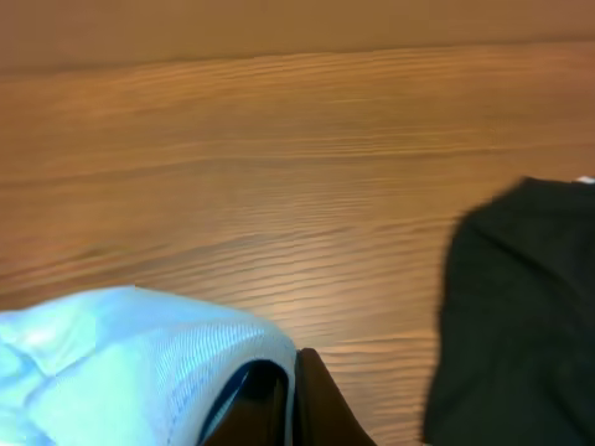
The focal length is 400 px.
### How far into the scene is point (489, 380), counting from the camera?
0.386m

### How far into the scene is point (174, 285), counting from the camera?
0.412m

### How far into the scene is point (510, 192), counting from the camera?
0.466m

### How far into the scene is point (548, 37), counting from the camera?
0.563m

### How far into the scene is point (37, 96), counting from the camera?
0.496m

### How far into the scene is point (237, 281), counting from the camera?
0.416m

